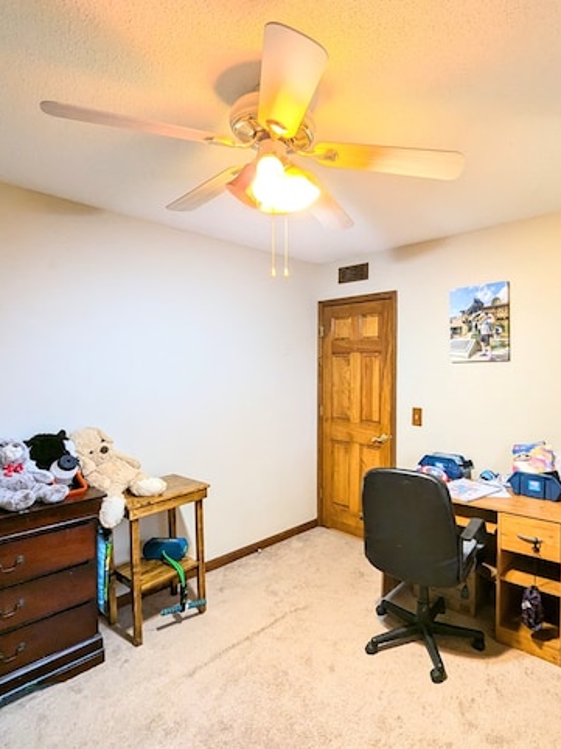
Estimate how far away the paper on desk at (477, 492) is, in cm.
250.8
